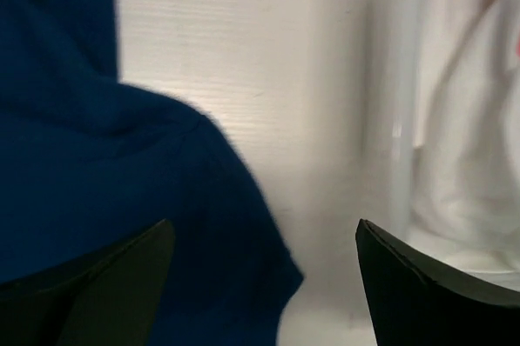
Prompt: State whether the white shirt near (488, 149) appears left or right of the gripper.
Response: right

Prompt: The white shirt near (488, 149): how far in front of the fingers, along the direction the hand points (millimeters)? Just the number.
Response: 49

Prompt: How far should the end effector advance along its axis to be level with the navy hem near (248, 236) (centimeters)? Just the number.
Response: 5.1

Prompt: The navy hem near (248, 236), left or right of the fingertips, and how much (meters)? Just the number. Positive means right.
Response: -0.016

